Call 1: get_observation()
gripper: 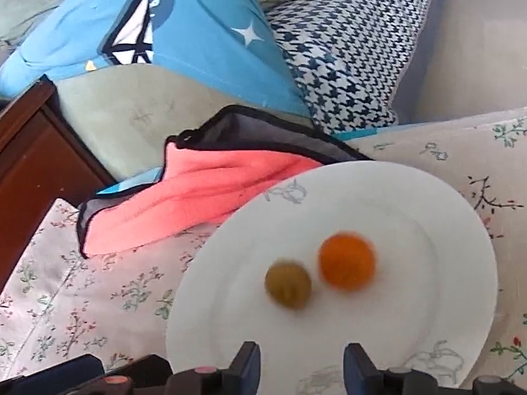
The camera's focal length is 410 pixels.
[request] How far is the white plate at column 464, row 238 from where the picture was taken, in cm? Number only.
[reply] 21.3
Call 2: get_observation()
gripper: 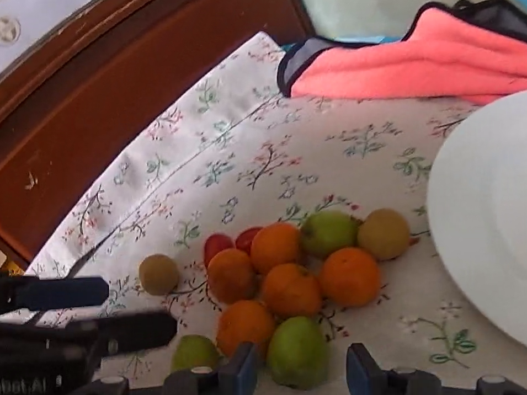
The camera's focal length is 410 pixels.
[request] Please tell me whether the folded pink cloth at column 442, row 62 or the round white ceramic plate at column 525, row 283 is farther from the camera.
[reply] folded pink cloth
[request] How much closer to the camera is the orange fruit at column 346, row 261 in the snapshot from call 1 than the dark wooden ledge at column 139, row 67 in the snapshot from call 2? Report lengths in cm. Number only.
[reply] 12.9
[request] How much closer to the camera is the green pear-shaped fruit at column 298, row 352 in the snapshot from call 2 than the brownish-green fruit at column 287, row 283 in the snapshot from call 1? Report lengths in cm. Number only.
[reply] 5.0
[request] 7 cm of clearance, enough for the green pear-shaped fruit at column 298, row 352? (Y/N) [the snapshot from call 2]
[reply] Y
